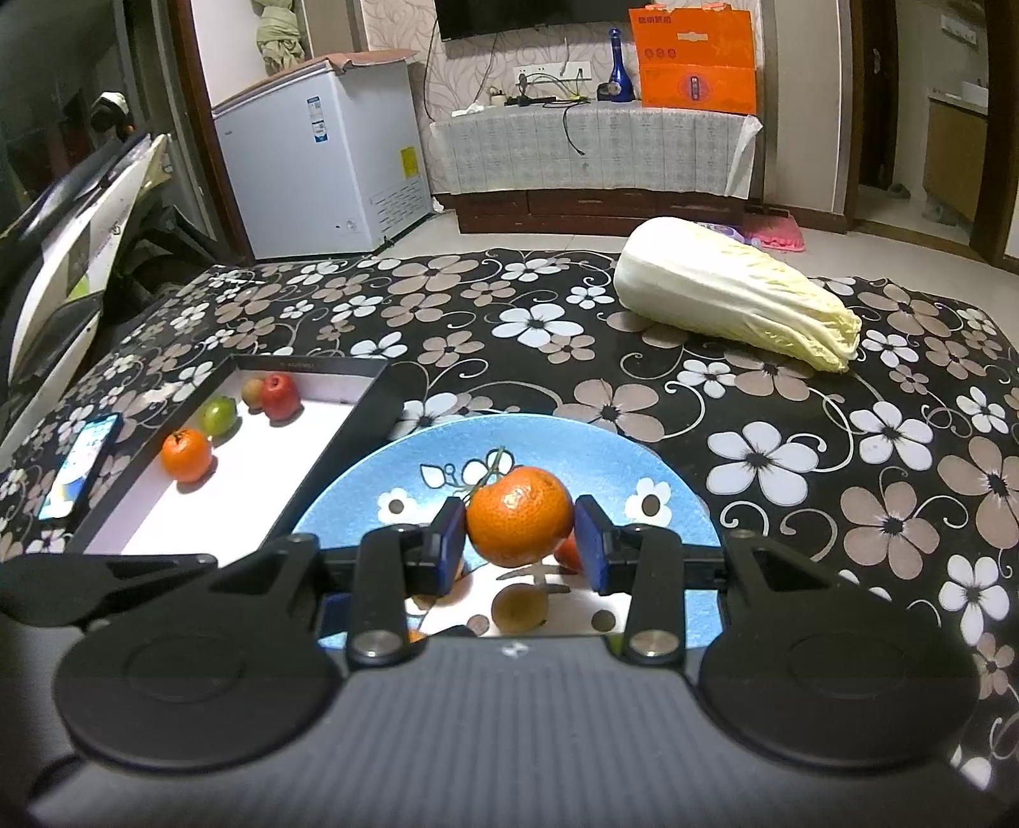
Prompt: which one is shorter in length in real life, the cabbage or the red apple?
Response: the red apple

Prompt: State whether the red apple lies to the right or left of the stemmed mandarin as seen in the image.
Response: left

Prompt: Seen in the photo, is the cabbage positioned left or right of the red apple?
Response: right

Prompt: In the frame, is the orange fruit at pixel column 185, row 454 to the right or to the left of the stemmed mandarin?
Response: left

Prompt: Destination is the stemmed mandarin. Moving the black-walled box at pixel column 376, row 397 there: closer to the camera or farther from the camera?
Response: closer

